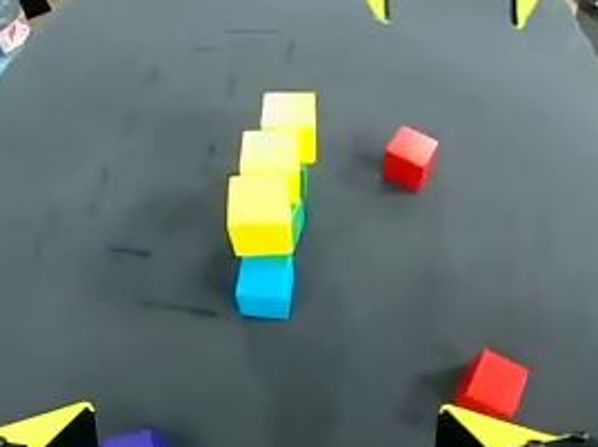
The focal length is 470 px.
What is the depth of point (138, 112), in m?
0.402
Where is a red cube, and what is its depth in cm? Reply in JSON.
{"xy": [412, 152], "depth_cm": 30.9}
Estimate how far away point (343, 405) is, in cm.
25.7
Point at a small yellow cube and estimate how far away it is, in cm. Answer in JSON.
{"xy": [270, 152], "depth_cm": 24.2}
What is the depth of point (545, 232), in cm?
30.0
